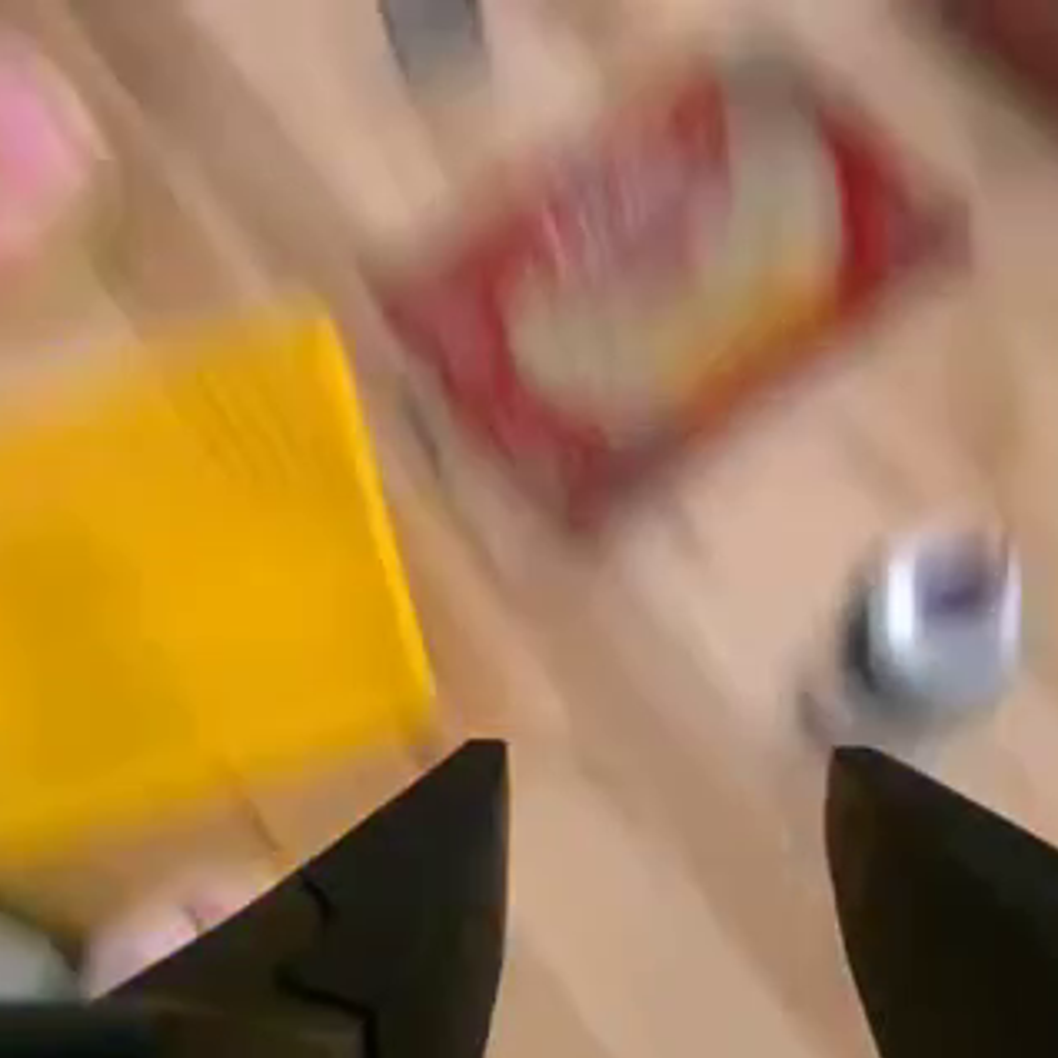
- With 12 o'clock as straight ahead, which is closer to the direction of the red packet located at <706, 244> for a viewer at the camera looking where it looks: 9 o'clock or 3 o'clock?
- 3 o'clock.
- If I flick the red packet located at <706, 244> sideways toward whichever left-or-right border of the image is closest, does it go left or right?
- Right.
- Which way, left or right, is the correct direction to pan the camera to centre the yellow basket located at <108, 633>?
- Left.
